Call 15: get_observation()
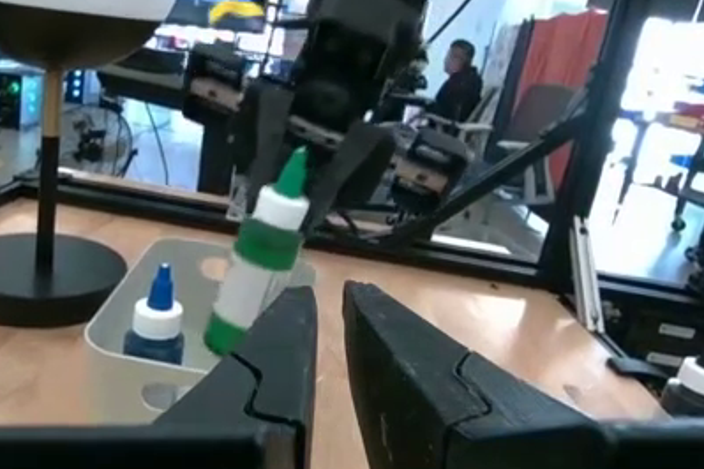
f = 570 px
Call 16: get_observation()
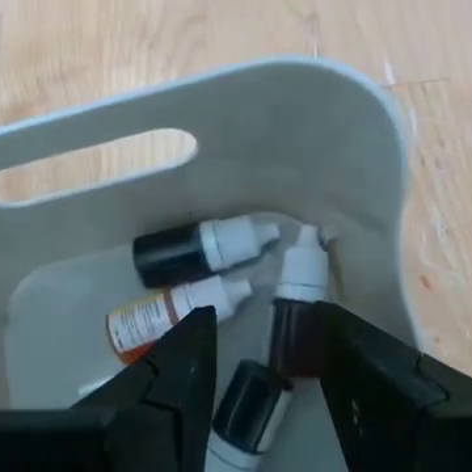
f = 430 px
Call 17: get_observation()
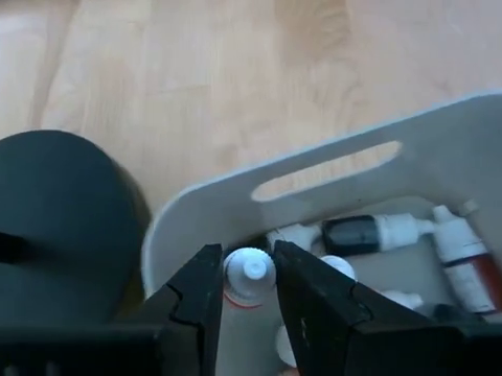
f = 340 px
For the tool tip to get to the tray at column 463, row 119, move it 7.0 cm to the right, 4.0 cm up and 1.3 cm forward.
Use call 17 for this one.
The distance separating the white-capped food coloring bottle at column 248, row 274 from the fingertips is 1.3 cm.
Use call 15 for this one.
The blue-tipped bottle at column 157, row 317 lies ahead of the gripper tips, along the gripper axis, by 15.8 cm.
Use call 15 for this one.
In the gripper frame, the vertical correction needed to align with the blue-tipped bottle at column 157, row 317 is 10.2 cm down.
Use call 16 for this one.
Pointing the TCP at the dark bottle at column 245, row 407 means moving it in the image down.
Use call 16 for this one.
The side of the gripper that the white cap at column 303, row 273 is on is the right.
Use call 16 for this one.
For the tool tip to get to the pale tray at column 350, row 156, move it 2.1 cm to the right, 4.0 cm up and 0.6 cm forward.
